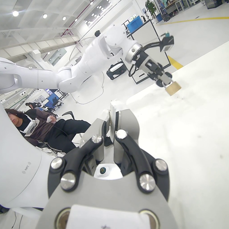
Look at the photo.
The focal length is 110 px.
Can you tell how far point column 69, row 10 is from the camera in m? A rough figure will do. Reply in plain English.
I'd say 4.1 meters.
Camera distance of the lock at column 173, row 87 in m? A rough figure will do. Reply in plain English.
Approximately 0.4 meters.
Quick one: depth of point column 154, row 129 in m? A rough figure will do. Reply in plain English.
About 0.4 meters.
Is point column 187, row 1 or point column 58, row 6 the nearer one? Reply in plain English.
Pretty sure it's point column 58, row 6.
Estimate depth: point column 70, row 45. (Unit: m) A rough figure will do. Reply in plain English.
Estimated at 4.8 meters.
